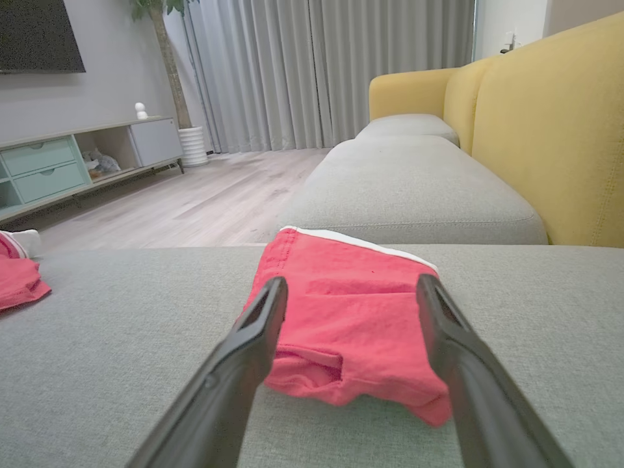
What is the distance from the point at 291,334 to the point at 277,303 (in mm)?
117

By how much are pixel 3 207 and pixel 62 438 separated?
2311 millimetres

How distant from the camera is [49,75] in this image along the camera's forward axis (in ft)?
7.782

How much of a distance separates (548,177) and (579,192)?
120mm

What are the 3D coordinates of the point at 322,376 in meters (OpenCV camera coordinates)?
(0.006, 0.083, 0.180)

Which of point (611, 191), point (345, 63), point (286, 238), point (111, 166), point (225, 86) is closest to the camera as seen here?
point (286, 238)

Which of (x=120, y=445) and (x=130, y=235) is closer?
(x=120, y=445)

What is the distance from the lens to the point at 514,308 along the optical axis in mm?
263

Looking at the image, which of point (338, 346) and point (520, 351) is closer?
point (338, 346)

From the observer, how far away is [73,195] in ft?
7.693

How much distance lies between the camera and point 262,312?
0.089m

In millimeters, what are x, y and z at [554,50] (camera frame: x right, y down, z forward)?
(530, -405, 664)

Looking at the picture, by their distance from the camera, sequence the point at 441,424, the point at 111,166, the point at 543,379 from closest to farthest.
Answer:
the point at 441,424
the point at 543,379
the point at 111,166

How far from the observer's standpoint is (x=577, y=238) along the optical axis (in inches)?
20.12

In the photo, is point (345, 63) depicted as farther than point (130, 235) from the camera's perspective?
Yes

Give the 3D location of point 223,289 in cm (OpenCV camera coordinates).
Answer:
(-9.5, 6.1, 35.6)

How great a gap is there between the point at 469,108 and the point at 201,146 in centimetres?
268.2

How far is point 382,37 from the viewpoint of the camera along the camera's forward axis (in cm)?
322.5

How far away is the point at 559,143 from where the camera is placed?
1.863 feet

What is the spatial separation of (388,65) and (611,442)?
12.092 feet

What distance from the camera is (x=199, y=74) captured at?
3.826m

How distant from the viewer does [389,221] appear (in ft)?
2.005

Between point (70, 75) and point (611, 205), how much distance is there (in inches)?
126.14
